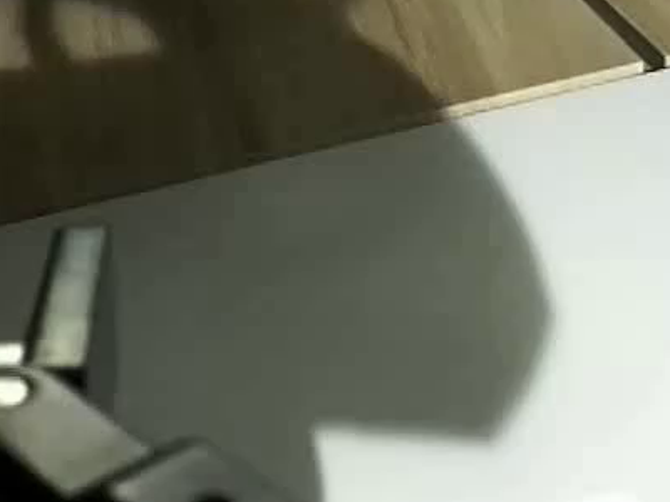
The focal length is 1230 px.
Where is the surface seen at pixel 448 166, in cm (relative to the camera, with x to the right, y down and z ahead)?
(4.7, -3.6, 52.5)

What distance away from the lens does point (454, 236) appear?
1.593 feet

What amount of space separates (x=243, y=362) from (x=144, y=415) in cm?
4.0

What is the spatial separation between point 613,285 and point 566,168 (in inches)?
2.93

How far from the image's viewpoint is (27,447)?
104mm

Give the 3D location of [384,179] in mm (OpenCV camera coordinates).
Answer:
(20, -30, 520)

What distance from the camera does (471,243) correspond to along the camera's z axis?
1.578 feet

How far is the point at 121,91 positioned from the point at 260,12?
0.099 metres

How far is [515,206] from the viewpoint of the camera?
0.497 meters

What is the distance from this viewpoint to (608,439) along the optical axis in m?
0.398

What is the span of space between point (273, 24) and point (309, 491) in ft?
1.046

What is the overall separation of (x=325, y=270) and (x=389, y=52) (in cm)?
16.5

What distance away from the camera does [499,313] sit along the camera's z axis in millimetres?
448

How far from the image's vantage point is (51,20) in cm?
67.9

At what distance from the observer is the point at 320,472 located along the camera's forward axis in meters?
0.399

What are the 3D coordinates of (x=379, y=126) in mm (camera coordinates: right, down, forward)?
(19, -56, 550)

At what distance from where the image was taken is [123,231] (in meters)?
0.510

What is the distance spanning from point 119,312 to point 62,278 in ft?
1.137
